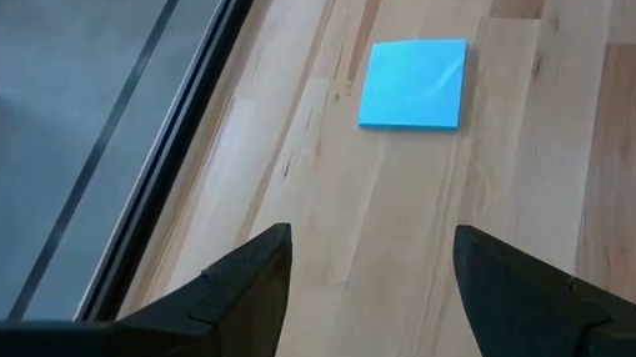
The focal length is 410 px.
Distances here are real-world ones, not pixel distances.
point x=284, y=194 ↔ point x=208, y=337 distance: 26.7 cm
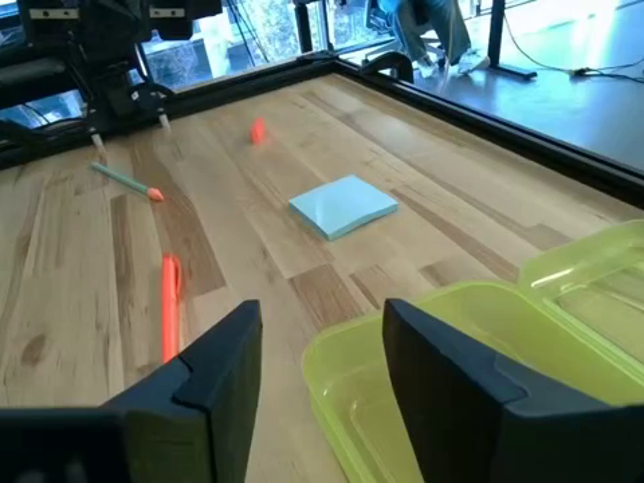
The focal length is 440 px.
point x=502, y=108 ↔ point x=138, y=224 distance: 271.1 cm
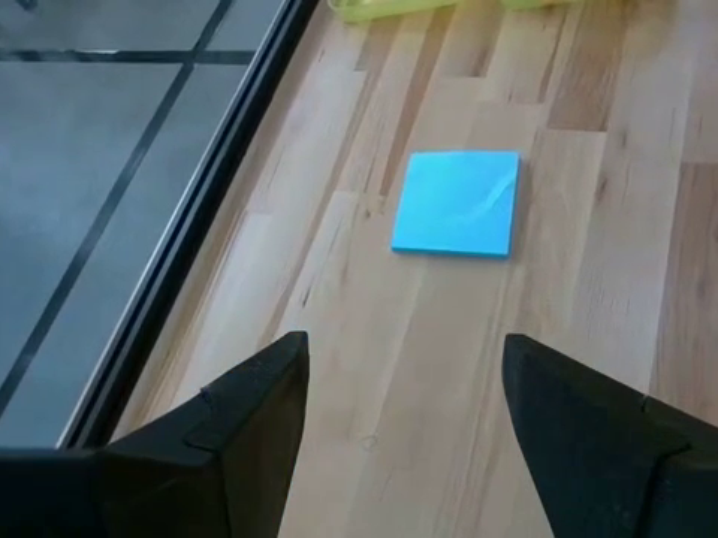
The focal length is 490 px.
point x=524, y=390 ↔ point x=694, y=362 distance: 20.4 cm
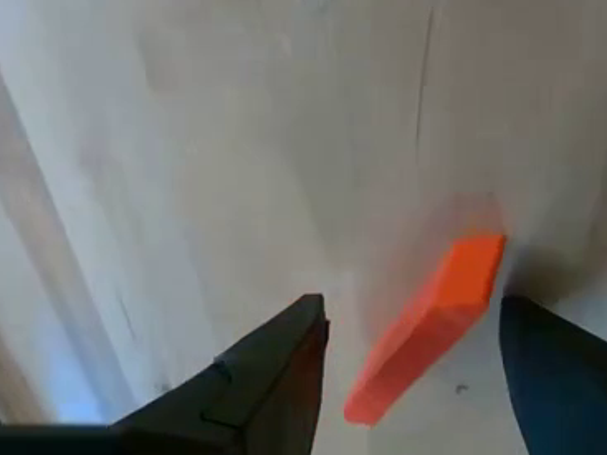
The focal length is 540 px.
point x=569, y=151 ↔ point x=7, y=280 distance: 17.6 cm
